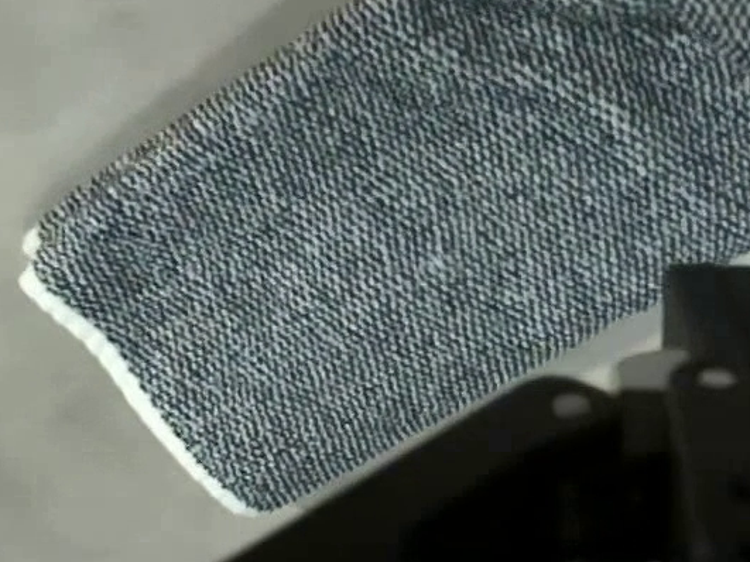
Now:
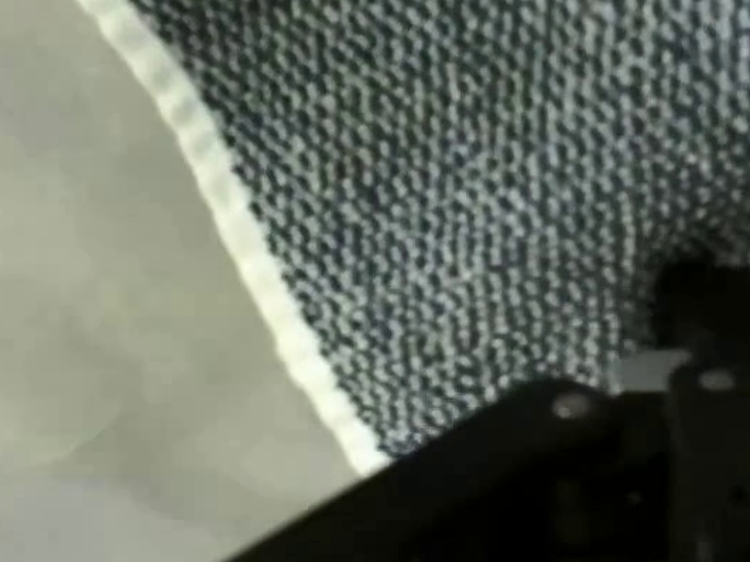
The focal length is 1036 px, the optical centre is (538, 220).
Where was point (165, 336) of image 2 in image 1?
out of view
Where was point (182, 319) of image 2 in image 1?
out of view
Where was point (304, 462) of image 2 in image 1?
[55, 430]
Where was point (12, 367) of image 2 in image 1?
out of view
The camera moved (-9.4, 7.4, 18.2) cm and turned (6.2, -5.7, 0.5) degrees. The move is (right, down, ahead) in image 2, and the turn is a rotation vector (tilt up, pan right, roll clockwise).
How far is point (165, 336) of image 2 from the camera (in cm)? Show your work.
Same point in image 1: out of view, so can't triangulate
Depth ≈ 21.6 cm
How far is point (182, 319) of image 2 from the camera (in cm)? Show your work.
Same point in image 1: out of view, so can't triangulate
Depth ≈ 21.5 cm
